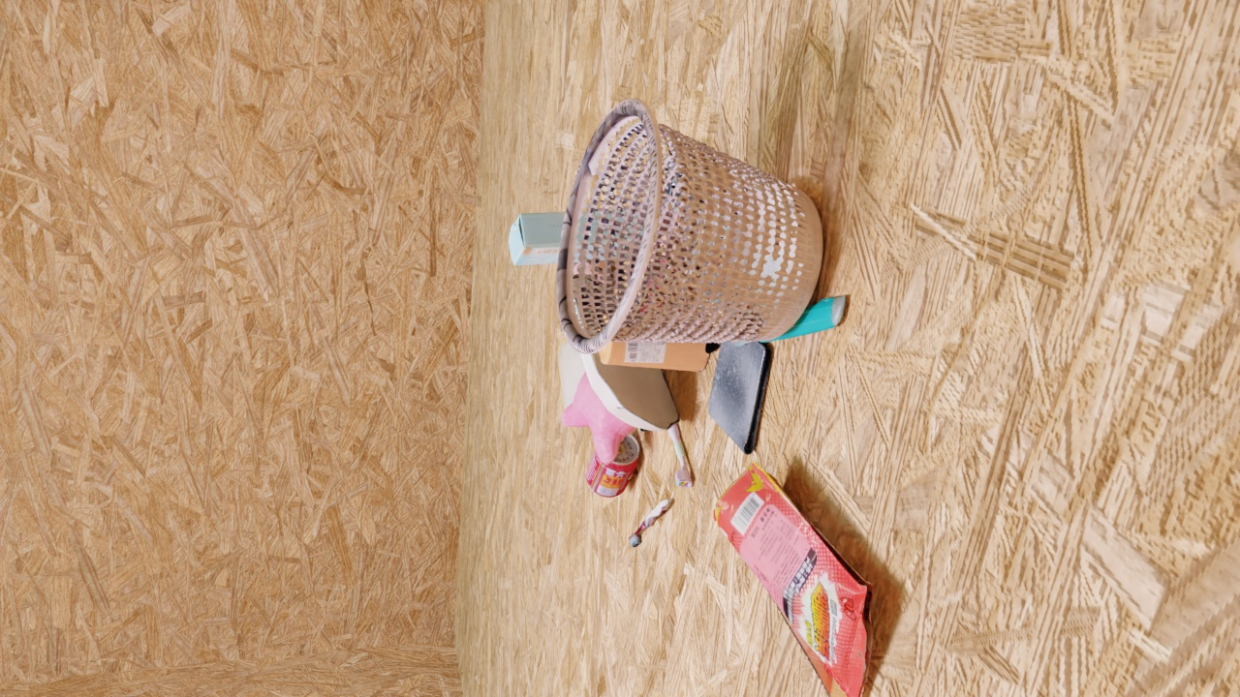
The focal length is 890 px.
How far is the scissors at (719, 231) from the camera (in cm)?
98.6
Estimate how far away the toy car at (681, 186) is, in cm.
106.3
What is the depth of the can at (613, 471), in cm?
132.0
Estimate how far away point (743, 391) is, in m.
0.945
